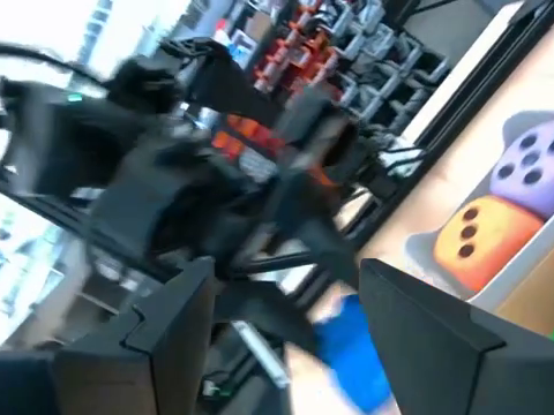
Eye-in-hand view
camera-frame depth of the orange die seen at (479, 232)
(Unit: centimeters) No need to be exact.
35 centimeters.
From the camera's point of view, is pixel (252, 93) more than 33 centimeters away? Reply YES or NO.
YES.
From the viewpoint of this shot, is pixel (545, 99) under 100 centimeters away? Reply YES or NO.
YES.
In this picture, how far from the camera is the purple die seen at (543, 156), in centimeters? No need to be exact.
34 centimeters.
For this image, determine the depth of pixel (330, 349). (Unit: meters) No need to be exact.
0.19 meters.
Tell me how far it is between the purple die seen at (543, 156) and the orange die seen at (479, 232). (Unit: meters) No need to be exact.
0.08 meters.
